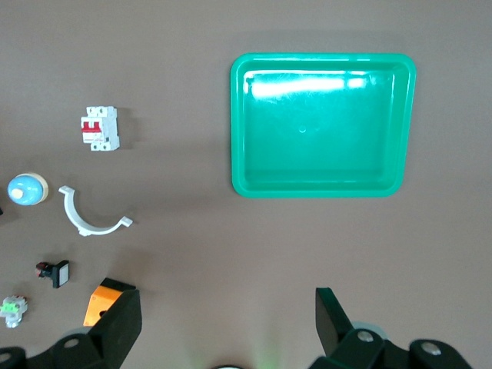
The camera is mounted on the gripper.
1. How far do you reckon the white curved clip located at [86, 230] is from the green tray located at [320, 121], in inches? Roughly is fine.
Roughly 20 in
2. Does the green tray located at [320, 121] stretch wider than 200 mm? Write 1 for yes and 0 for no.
1
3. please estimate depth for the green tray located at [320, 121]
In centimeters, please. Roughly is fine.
Roughly 57 cm
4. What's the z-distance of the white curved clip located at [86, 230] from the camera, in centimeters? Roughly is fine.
Roughly 60 cm
